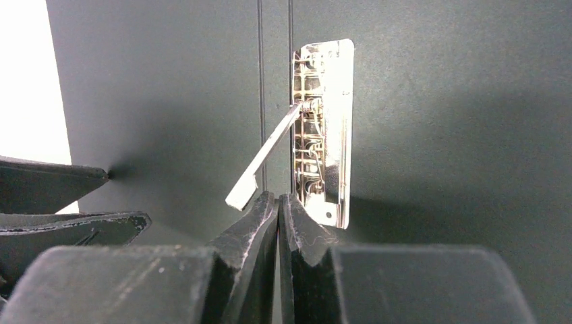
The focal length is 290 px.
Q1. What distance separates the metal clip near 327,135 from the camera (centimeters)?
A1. approx. 15.8 cm

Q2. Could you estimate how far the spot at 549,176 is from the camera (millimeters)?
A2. approx. 118 mm

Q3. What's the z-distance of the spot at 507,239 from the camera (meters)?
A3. approx. 0.129 m

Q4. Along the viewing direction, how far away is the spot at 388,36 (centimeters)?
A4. approx. 13.9 cm

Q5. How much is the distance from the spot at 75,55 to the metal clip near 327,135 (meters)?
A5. approx. 0.254 m

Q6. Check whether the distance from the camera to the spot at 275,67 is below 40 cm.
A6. yes

